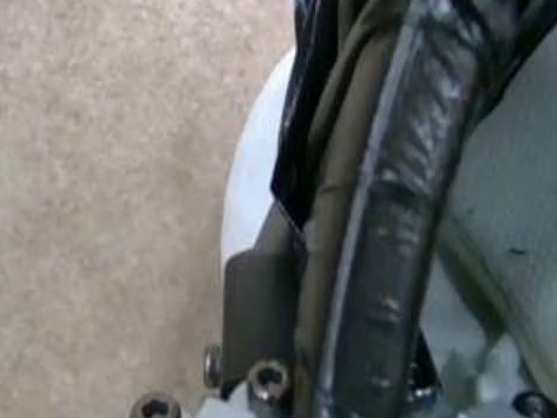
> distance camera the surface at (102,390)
14.3 inches
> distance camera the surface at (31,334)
14.0 inches
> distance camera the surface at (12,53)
15.6 inches
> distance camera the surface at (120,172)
15.8 inches
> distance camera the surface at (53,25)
16.2 inches
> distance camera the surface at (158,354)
14.9 inches
